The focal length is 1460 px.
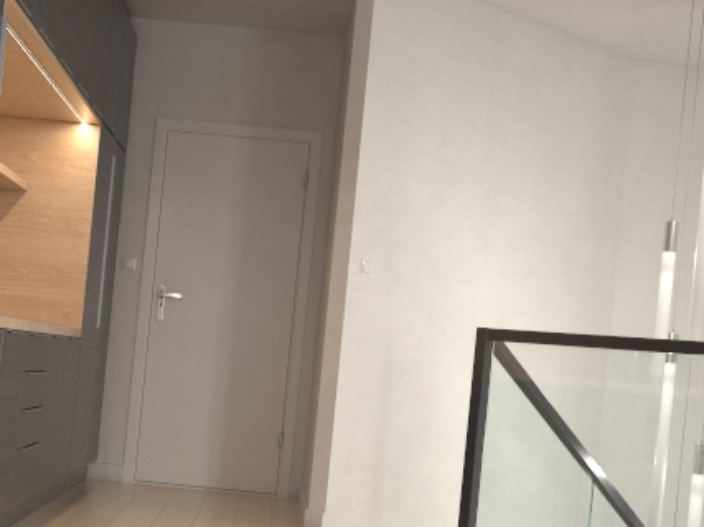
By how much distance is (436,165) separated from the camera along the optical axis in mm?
7371

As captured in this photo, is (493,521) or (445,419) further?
(445,419)

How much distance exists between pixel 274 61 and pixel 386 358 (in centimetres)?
226

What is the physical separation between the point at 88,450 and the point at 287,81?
2432 mm

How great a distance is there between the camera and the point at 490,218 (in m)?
7.71

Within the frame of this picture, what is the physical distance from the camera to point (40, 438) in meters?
6.16

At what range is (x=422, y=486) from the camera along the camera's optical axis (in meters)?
7.36

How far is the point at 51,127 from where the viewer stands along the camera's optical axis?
7.25 metres

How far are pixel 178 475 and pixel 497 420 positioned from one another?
2888mm

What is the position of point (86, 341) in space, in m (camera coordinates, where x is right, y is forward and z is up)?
(-1.36, 7.42, -0.40)

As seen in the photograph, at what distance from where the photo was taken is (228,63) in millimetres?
8555

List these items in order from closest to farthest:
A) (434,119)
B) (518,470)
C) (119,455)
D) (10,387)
(10,387), (518,470), (434,119), (119,455)

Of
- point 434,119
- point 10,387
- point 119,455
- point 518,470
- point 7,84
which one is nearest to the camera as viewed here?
point 10,387

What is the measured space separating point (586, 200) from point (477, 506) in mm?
2755

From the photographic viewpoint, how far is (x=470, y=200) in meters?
7.58

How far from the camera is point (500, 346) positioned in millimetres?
6065

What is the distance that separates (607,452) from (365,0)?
2.56 metres

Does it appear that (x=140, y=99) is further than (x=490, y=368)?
Yes

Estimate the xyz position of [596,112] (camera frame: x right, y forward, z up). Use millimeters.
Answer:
(1348, 8399, 833)

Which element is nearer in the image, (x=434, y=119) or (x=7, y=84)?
(x=7, y=84)

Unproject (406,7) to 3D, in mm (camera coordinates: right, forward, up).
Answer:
(253, 7173, 1226)

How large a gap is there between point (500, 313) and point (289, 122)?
1.74 meters

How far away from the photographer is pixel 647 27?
7.89m
